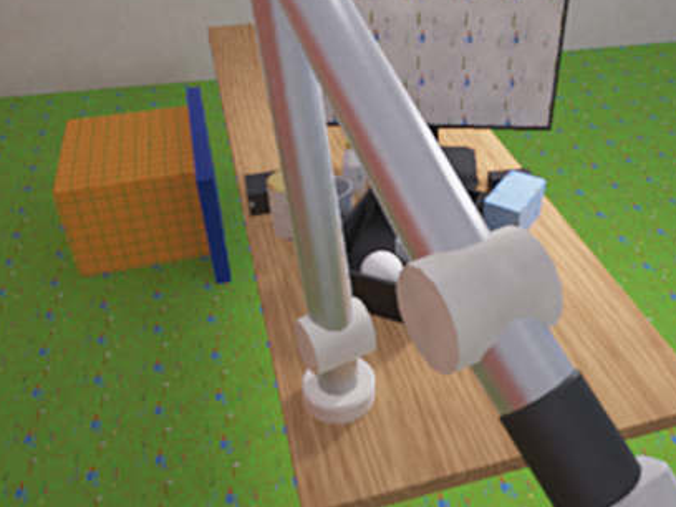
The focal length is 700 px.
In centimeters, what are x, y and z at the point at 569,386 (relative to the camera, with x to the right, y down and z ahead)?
(14.2, 8.1, 42.2)

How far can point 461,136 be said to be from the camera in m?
1.552

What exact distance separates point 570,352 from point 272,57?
0.621 m

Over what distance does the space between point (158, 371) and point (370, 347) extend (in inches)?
61.06

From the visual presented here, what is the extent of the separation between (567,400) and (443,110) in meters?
1.013

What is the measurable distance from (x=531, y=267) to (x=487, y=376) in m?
0.074

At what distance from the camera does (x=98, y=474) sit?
202.8cm

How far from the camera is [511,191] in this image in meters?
1.234

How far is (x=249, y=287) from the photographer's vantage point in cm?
260.7

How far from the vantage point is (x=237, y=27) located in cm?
214.5

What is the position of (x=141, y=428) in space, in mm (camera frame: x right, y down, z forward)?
(-564, 505, 2141)

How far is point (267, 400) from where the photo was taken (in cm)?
218.9

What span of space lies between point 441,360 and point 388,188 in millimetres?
125

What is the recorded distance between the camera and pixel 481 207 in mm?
1234

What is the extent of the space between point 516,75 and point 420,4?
22.9 centimetres

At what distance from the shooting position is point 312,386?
96.2 cm

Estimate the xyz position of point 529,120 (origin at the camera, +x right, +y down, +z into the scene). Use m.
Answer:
(0.381, -0.265, 1.348)

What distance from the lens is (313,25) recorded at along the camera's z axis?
0.565 meters
